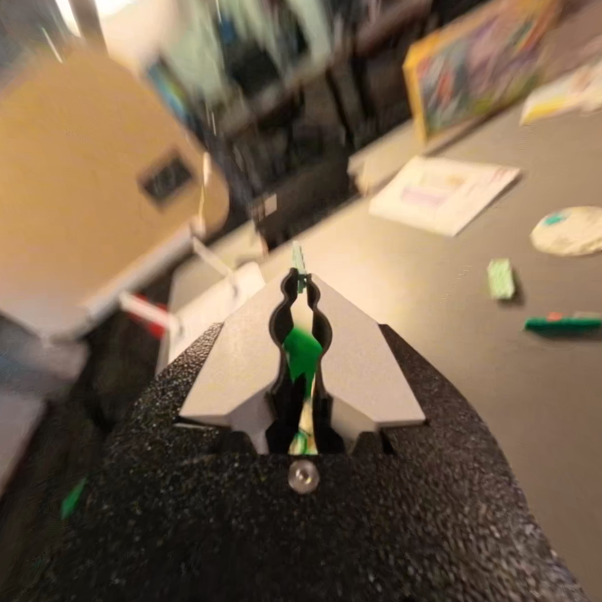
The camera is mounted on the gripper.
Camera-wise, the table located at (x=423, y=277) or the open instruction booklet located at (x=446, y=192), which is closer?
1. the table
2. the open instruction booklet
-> 1
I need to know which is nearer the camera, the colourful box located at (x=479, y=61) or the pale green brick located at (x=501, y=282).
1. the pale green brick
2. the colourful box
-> 1
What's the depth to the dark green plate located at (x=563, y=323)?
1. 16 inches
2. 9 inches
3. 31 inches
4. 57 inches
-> 2
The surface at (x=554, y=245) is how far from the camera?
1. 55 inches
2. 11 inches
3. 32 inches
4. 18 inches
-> 2
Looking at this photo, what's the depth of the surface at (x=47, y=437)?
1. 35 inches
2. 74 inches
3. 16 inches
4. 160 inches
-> 2
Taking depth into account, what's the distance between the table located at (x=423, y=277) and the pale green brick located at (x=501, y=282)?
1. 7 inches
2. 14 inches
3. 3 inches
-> 3
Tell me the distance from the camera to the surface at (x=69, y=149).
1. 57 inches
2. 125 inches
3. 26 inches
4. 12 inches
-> 4
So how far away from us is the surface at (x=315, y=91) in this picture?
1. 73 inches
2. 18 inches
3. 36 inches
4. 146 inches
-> 4
